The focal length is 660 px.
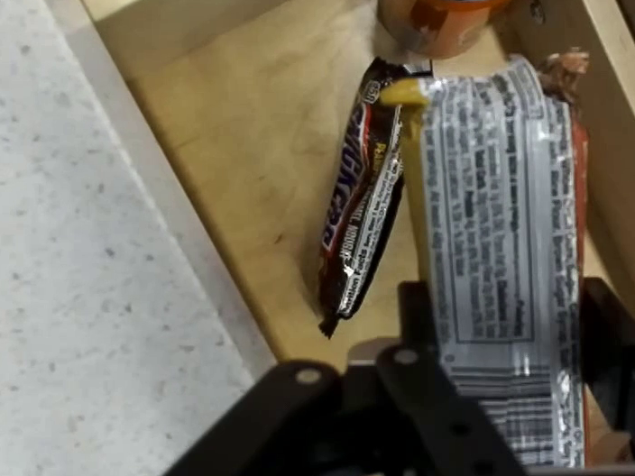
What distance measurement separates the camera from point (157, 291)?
0.627 feet

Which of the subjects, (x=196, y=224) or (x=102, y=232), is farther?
(x=196, y=224)

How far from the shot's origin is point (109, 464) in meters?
0.197

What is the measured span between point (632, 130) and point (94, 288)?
0.201 metres

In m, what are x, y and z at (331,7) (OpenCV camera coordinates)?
(0.007, -0.115, 0.332)

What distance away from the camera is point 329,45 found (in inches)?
13.13

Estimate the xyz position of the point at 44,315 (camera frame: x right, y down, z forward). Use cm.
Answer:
(-7.6, 2.2, 19.4)

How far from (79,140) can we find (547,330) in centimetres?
13.4

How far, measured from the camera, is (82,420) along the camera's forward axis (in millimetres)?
196

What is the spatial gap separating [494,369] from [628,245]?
0.193m

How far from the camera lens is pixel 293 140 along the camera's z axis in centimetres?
33.8

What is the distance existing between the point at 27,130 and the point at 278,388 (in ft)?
0.380

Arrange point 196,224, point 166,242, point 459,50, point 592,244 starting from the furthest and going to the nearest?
point 592,244, point 459,50, point 196,224, point 166,242

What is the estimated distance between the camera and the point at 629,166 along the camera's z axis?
0.265 meters

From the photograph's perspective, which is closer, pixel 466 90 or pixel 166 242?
pixel 466 90

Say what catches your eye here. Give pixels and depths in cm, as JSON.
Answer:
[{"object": "wrapped bar", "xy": [499, 205], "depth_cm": 14.8}, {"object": "dark bar", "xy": [363, 195], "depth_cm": 29.6}]

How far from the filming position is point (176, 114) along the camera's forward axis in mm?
341

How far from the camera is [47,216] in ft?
0.627
